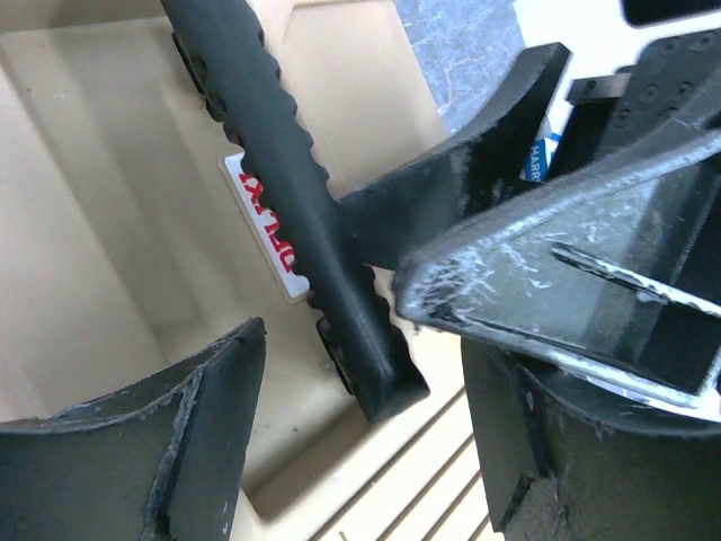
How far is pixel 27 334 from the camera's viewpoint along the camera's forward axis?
10.8 cm

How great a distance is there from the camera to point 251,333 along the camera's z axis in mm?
134

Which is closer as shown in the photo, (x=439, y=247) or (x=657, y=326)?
(x=439, y=247)

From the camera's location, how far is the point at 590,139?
170 millimetres

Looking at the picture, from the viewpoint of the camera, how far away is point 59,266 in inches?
4.44

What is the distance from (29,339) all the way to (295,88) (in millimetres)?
118

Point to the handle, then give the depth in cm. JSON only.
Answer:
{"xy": [282, 169], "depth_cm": 12.1}

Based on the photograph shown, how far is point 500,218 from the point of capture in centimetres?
9.1

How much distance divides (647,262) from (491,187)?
69 millimetres

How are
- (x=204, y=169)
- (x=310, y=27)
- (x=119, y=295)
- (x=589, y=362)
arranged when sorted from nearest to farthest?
(x=589, y=362)
(x=119, y=295)
(x=204, y=169)
(x=310, y=27)

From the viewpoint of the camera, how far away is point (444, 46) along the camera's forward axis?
22.14 inches

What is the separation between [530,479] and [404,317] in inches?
1.58

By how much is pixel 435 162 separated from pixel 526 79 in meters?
0.05

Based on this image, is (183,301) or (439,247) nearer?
(439,247)

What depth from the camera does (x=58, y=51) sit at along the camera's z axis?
125mm

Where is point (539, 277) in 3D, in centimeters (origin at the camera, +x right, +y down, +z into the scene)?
(3.7, 0.1, 9.5)

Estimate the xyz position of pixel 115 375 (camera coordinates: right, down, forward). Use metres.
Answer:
(-0.067, 0.028, 0.116)

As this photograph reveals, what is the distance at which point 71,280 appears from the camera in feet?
0.37
